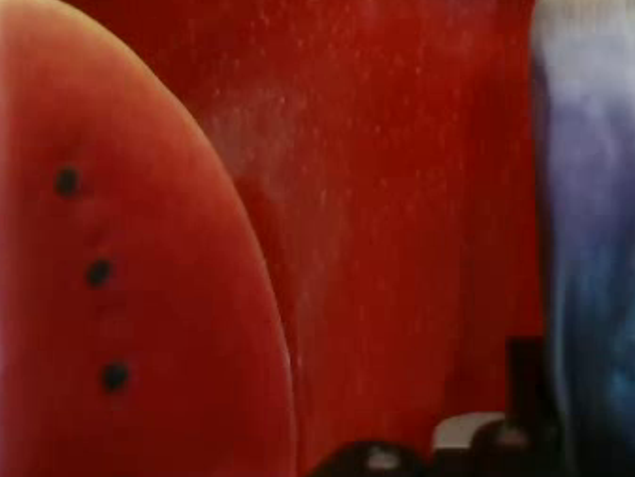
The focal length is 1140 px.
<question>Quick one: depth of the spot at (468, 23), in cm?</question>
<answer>23.6</answer>
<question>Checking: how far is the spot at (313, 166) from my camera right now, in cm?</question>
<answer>23.9</answer>
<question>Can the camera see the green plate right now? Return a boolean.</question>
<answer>false</answer>
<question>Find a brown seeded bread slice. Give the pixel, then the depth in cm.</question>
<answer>not in the image</answer>
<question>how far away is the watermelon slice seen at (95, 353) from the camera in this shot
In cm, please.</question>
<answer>17.6</answer>
